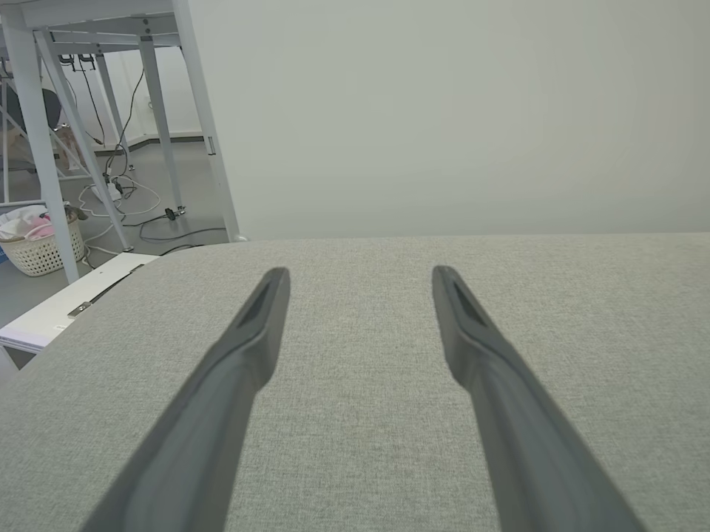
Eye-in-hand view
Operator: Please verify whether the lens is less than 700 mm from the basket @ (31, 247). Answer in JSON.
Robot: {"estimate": false}
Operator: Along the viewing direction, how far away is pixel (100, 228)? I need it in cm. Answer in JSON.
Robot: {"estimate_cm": 143.0}
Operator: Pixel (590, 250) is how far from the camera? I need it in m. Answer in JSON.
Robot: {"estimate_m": 0.422}
